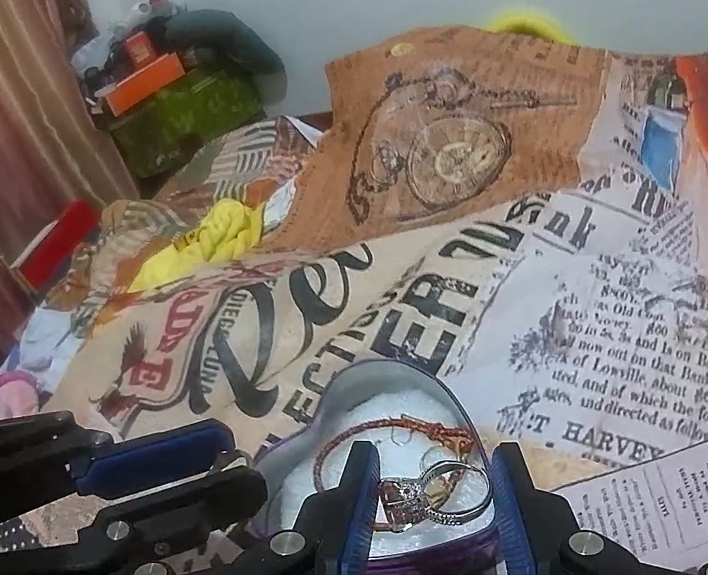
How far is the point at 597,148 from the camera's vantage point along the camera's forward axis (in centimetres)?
39.7

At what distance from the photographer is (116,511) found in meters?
0.105

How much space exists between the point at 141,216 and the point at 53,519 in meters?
0.838

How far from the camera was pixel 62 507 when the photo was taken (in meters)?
0.229

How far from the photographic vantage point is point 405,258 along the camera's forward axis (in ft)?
1.099

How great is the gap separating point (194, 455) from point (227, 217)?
54.9 centimetres

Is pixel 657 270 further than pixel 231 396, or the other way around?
pixel 231 396

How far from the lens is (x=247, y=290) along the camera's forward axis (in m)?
0.338

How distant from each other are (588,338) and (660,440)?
0.223 ft

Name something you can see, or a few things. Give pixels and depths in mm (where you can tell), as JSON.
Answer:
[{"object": "thin red cord bracelet", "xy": [411, 425]}, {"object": "large stone", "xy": [395, 501], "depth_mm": 164}]

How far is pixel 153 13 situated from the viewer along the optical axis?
1336 millimetres

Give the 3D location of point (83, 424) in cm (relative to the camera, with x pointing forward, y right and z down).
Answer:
(32.7, -23.4, 10.4)

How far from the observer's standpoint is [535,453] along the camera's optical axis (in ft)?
0.596

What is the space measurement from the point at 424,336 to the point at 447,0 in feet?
4.313

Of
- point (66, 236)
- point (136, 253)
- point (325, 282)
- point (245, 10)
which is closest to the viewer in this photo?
point (325, 282)

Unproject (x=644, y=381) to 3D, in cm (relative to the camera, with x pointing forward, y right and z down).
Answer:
(18.7, 14.0, 4.3)

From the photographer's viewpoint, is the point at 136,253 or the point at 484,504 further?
the point at 136,253

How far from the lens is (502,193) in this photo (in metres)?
0.440
